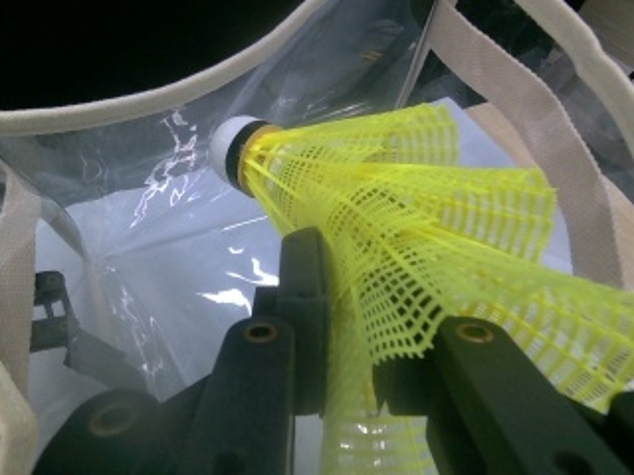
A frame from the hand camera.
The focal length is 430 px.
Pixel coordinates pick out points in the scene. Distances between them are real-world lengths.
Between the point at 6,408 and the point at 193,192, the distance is 10.6 inches.
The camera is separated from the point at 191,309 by 12.0 inches.
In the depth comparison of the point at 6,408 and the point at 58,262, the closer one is the point at 6,408.
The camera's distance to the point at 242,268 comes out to 12.9 inches.
